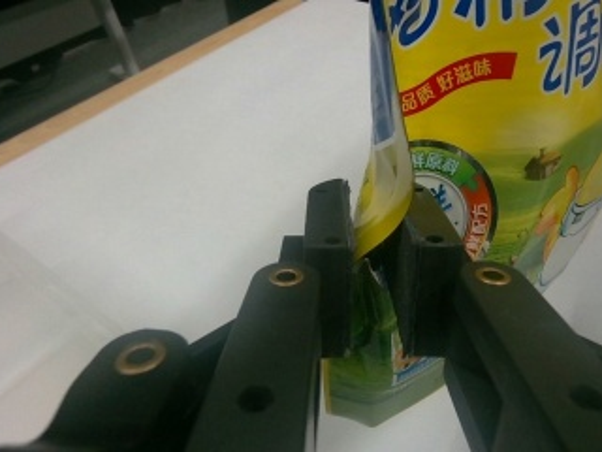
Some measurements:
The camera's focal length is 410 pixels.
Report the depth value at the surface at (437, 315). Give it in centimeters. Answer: 8.2 centimeters.
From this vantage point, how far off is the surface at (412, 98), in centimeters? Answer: 9.5 centimeters.
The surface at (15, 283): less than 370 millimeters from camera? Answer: Yep.
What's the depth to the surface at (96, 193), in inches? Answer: 12.7 inches.
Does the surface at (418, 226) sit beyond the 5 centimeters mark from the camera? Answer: Yep.
